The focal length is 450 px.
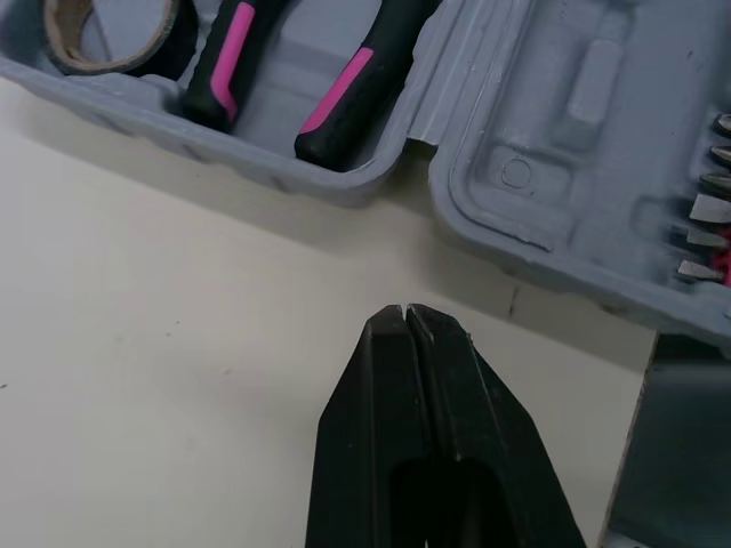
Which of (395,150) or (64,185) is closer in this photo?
(395,150)

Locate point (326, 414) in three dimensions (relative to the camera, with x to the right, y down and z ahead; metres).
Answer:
(-0.007, 0.022, 0.071)

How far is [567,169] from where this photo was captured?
0.382 ft

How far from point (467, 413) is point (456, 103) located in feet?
0.249

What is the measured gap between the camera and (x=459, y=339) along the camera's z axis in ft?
0.249

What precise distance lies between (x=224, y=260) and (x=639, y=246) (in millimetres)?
107

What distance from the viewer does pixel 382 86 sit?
0.113 m

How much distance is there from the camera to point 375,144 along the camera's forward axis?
11.6cm

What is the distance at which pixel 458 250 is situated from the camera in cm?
11.9

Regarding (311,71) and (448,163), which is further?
(311,71)

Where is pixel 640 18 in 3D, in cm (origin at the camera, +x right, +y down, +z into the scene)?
(7.5, -7.1, 12.2)

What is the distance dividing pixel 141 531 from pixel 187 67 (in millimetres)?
122

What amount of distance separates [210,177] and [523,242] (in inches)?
3.32

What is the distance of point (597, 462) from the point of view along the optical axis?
10.9cm

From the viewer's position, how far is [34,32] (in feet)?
0.401

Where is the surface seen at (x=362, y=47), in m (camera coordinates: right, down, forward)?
(-0.001, -0.058, 0.113)

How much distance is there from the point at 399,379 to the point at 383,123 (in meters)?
0.074

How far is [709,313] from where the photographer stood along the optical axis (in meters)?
0.094

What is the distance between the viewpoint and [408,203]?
4.75 inches

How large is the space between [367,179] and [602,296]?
0.194 feet
